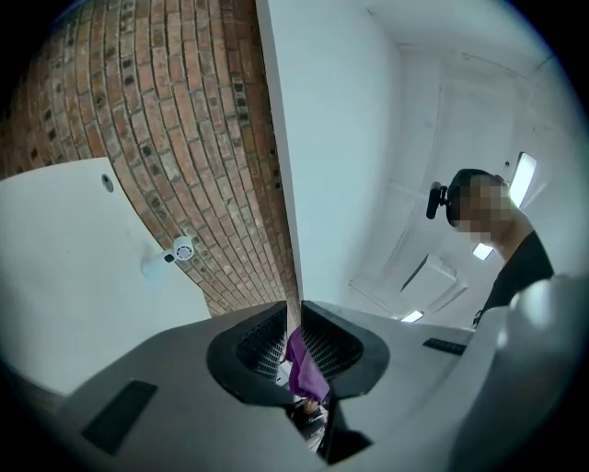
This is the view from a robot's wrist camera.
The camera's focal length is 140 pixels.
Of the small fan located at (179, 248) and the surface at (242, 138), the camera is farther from the surface at (242, 138).
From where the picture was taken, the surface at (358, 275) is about 122.1 inches away.
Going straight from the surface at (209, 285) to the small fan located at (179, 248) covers 20.9 inches.
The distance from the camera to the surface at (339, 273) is 78.4 inches.
